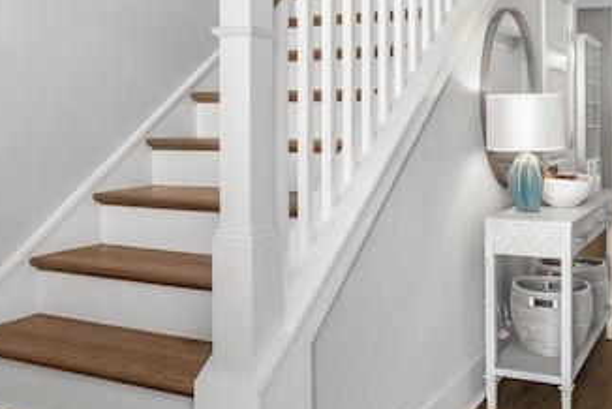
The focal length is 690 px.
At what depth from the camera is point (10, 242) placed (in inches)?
95.0

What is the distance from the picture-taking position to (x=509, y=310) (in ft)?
10.3

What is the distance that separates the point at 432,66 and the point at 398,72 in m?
0.25

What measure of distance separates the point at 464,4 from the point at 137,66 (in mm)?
1306

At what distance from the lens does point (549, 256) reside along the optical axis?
256cm

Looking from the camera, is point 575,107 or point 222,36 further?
point 575,107

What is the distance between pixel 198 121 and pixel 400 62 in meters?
1.10

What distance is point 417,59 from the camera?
2.36 meters

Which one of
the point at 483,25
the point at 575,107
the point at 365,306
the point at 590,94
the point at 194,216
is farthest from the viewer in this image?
the point at 590,94

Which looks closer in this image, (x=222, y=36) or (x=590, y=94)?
(x=222, y=36)

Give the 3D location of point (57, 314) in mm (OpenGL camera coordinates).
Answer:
(-785, -342, -2445)

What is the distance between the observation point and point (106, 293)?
2.33 meters

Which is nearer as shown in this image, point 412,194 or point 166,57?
point 412,194

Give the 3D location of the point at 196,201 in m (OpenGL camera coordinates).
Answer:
(-0.35, 0.02, -2.33)

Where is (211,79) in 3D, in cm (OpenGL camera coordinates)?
(-41, 56, -311)

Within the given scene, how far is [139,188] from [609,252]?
7.68 ft

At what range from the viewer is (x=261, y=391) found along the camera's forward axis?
1.63 m

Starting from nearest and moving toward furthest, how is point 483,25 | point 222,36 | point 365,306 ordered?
point 222,36 < point 365,306 < point 483,25

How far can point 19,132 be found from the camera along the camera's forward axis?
2394mm

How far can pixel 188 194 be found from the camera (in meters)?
2.54

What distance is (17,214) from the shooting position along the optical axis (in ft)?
7.96

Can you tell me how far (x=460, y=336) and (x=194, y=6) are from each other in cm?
177

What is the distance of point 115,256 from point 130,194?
246 mm
